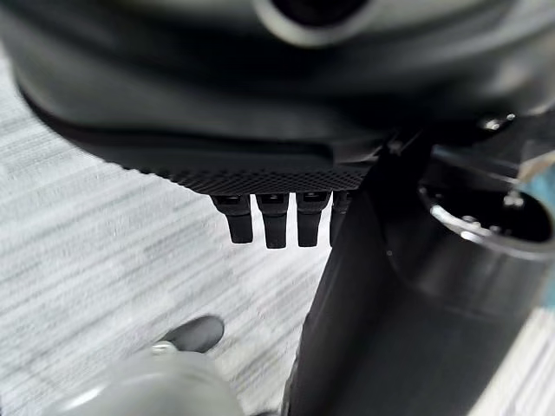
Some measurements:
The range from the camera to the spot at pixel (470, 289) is 1.8 inches.
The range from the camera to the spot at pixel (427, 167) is 2.1 inches.
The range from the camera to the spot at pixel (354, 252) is 2.4 inches.
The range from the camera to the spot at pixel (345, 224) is 2.6 inches.
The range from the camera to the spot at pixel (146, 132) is 2.4 inches.
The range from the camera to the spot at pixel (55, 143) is 21.3 inches.
